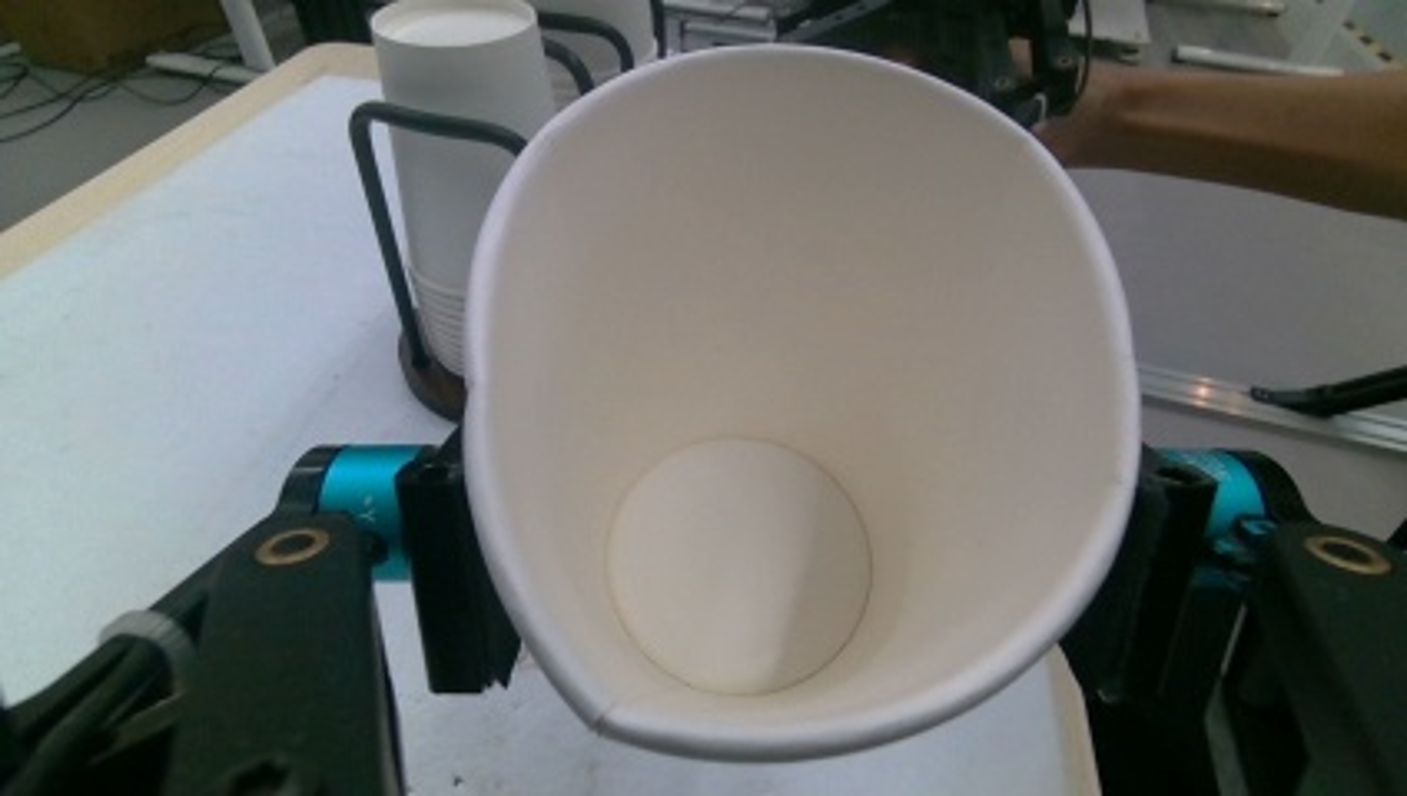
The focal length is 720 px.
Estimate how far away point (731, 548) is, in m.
0.139
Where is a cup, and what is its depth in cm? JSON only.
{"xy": [798, 399], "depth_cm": 12.6}
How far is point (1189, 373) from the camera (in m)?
1.196
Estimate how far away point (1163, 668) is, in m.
0.082
